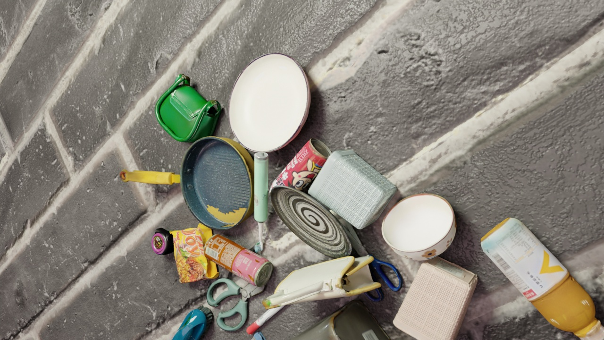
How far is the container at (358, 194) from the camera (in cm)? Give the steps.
Edges: (323, 165), (384, 209)
Actual span across the line of sight ≈ 12.7 cm
Span in the image = √((384 − 323)² + (209 − 165)²) = 75 px
Focal length ≈ 430 px
Depth = focal length × actual span ÷ span in the image = 430 × 12.7 ÷ 75 = 72.8 cm
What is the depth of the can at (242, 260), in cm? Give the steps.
Edges: (205, 243), (270, 277)
Actual span across the line of sight ≈ 15.1 cm
Span in the image = √((270 − 205)² + (277 − 243)²) = 73 px
Depth = focal length × actual span ÷ span in the image = 430 × 15.1 ÷ 73 = 88.9 cm
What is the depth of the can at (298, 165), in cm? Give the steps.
Edges: (315, 138), (271, 188)
Actual span across the line of sight ≈ 12.4 cm
Span in the image = √((315 − 271)² + (188 − 138)²) = 67 px
Depth = focal length × actual span ÷ span in the image = 430 × 12.4 ÷ 67 = 79.6 cm
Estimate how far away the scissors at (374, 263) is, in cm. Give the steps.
Edges: (337, 214), (373, 302)
Actual span across the line of sight ≈ 16.8 cm
Span in the image = √((373 − 337)² + (302 − 214)²) = 95 px
Depth = focal length × actual span ÷ span in the image = 430 × 16.8 ÷ 95 = 76.0 cm
